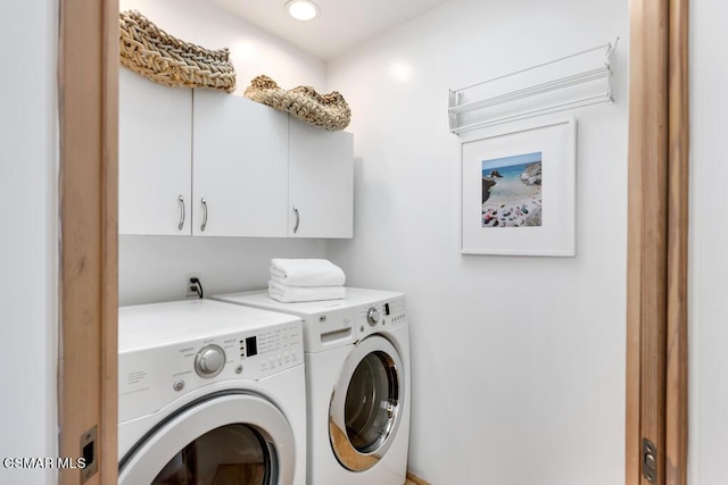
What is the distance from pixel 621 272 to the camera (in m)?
1.36

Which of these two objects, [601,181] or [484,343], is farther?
[484,343]

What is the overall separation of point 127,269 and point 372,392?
1284 millimetres

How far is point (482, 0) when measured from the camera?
5.71ft

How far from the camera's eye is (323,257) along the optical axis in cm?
247

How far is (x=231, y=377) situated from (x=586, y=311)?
1344 mm

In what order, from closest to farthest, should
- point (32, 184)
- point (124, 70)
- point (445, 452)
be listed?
point (32, 184) → point (124, 70) → point (445, 452)

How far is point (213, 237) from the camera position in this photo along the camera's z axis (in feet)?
6.34

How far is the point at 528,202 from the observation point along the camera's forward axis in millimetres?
1580

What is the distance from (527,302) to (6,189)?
65.8 inches

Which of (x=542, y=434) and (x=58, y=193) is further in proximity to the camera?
(x=542, y=434)

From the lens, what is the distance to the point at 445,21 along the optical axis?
1870 mm

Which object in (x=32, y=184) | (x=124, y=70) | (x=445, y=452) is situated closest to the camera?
(x=32, y=184)

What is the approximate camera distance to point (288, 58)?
7.29ft

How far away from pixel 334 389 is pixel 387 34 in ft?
6.35

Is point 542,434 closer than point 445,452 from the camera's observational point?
Yes

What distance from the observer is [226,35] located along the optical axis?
1921mm

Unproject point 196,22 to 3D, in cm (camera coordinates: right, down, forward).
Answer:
(-83, -110, 180)

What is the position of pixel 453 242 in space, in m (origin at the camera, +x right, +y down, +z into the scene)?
(0.45, 0.00, 1.83)

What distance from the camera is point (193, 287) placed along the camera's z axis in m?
1.83

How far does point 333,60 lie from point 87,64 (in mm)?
2187

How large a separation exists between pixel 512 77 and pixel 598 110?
1.34 feet

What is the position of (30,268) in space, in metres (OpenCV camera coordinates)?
(-0.37, 0.03, 0.40)
